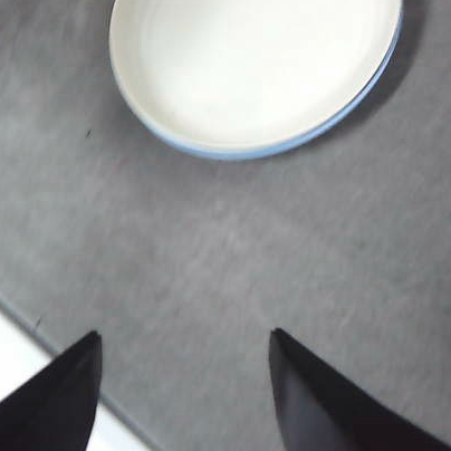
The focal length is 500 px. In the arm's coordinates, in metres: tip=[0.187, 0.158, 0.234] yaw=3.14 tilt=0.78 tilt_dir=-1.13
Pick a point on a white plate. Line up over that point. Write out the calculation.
White plate: pixel (242, 57)
Going straight down, the gripper lands at: (317, 375)
Offset right in the picture ≈ -0.034 m
Offset up in the picture ≈ 0.223 m
Picture right, in the arm's axes = (cos(yaw), sin(yaw)) = (cos(3.14), sin(3.14)) = (-1.000, 0.002)
Picture up, in the arm's axes = (-sin(yaw), cos(yaw)) = (-0.002, -1.000)
Move = offset right * picture right + offset up * picture up = -0.034 * (-1.000, 0.002) + 0.223 * (-0.002, -1.000) = (0.034, -0.223) m
Target = tip + move = (0.187, 0.158) + (0.034, -0.223) = (0.221, -0.065) m
Length of the move = sqrt(0.034^2 + (-0.223)^2) = 0.226 m
Lined up before the move (within 0.02 m)? 0.226 >= 0.02, so no
